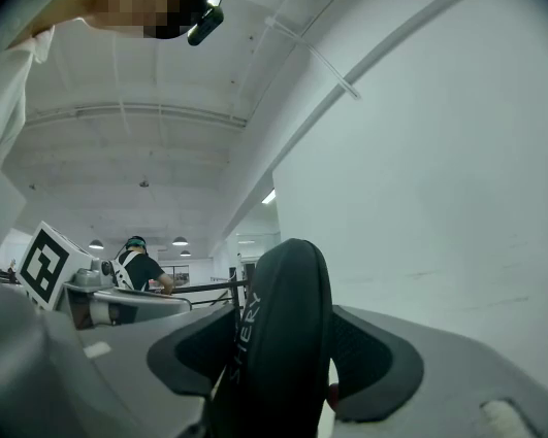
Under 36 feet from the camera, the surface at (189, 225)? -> yes
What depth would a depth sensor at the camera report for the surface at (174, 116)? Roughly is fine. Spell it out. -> six feet
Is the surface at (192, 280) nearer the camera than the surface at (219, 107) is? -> no
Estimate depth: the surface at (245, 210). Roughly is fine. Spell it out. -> eight feet
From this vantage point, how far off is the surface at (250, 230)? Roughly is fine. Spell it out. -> sixteen feet
